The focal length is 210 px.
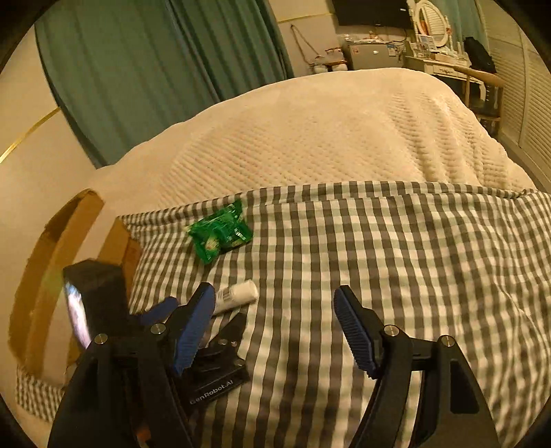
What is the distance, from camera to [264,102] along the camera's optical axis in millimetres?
349

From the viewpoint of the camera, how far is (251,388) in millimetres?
144

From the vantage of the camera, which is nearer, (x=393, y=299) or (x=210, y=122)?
(x=393, y=299)

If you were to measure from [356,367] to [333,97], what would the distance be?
0.396 m

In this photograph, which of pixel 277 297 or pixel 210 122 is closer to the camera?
pixel 277 297

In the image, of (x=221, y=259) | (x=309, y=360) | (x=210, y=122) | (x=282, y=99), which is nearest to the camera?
(x=309, y=360)

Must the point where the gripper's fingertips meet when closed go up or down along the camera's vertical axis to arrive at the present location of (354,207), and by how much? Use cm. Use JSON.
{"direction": "up", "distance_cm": 6.1}

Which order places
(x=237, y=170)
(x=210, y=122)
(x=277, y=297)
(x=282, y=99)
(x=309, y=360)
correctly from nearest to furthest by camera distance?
(x=309, y=360) < (x=277, y=297) < (x=237, y=170) < (x=282, y=99) < (x=210, y=122)

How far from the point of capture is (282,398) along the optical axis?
132 mm

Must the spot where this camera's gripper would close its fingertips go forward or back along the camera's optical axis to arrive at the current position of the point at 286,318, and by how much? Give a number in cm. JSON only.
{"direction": "forward", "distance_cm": 5.1}

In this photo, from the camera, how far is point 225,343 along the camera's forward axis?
0.472ft

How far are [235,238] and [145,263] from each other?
0.549 feet

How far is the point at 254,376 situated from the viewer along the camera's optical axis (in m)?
0.151

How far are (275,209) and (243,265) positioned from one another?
7.3cm

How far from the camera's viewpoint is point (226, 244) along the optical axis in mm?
238

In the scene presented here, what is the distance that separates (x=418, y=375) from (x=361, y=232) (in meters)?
0.145

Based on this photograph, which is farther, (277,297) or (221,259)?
(221,259)

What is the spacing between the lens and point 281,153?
0.286 metres

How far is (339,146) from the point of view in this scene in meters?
0.267

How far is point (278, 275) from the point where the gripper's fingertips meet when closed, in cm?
8.0

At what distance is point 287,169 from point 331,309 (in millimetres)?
182

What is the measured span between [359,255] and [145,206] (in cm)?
38.5

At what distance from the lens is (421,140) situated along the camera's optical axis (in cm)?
23.9

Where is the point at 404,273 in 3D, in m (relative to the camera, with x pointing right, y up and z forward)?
(0.117, -0.039, 0.164)

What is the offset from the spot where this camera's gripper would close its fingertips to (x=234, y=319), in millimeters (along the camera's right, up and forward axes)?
(-39, -46, 53)

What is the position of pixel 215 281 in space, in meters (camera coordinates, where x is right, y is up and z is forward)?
(-0.067, -0.056, 0.227)

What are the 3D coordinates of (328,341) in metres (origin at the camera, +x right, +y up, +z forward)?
(0.044, -0.091, 0.154)
